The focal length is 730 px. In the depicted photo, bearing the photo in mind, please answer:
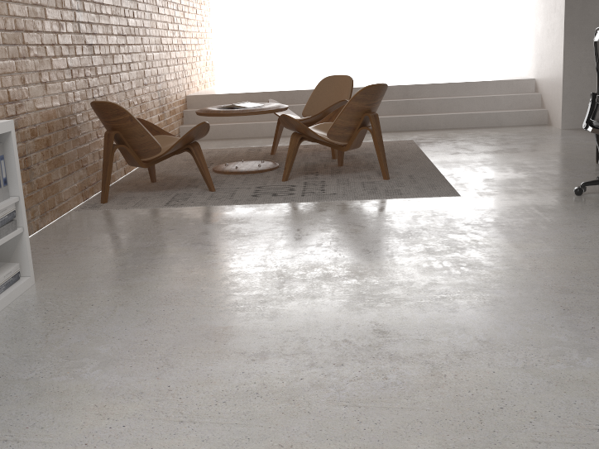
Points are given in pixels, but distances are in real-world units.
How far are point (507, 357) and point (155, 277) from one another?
178cm

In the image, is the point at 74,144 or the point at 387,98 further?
the point at 387,98

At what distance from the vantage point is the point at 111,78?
20.5 ft

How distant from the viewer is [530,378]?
7.69 ft

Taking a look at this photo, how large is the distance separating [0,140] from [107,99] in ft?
9.28

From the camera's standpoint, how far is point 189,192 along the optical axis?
18.6 ft

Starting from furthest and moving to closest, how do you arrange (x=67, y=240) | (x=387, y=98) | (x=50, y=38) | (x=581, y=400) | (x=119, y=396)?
(x=387, y=98) → (x=50, y=38) → (x=67, y=240) → (x=119, y=396) → (x=581, y=400)

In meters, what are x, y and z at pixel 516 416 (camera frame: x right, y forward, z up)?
(0.62, 2.12, -0.55)

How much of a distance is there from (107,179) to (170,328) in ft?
8.95

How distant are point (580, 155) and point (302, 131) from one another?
2539mm

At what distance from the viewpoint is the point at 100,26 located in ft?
19.7

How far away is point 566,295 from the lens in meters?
3.06

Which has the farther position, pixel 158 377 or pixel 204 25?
pixel 204 25

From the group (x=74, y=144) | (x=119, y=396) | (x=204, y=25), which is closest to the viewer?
(x=119, y=396)

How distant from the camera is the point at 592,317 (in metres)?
2.82

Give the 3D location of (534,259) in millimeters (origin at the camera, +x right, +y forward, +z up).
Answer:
(1137, 3563, -167)

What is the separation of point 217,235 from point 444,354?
2064 mm

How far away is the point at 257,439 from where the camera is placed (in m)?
2.06

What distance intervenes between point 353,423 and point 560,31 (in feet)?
23.4

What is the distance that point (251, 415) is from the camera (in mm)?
2193

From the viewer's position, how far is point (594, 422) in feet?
6.79

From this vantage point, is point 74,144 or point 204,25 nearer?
point 74,144

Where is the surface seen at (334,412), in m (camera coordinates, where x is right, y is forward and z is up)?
(0.10, 2.19, -0.56)
